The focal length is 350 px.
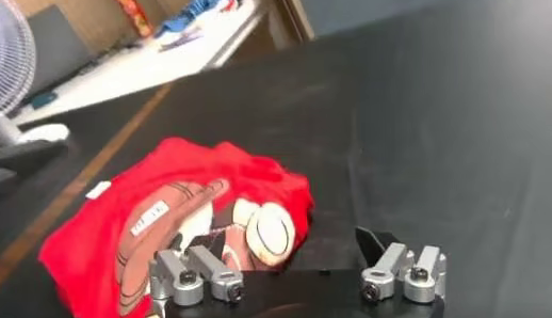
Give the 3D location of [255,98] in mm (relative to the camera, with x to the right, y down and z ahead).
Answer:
(-30, -86, 500)

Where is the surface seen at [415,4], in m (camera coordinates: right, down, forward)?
(0.976, -1.080, 2.430)

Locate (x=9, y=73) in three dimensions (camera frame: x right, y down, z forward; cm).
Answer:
(-54.9, -17.6, 70.9)

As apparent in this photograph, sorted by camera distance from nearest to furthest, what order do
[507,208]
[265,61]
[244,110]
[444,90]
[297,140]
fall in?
1. [507,208]
2. [444,90]
3. [297,140]
4. [244,110]
5. [265,61]

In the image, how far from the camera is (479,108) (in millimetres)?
294

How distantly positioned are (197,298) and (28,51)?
0.828 meters

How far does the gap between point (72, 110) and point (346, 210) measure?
954mm

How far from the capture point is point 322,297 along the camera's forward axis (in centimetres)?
14.8

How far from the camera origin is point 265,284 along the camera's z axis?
0.159 meters

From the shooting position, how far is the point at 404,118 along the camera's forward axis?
32.8 centimetres

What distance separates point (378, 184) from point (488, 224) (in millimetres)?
84

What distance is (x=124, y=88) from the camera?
0.913m

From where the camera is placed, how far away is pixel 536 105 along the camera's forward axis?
0.269 metres

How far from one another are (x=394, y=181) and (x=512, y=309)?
0.384 ft

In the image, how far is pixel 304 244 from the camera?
0.894ft

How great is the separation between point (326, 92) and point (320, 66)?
7.5 cm

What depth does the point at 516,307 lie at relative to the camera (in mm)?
182

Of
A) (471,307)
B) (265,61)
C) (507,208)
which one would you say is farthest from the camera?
(265,61)

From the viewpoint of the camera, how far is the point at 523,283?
0.188 meters

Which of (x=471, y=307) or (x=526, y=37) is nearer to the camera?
(x=471, y=307)

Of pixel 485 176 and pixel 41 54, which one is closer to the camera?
pixel 485 176

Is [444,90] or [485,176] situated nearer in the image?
[485,176]

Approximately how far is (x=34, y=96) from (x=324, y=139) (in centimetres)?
143.1
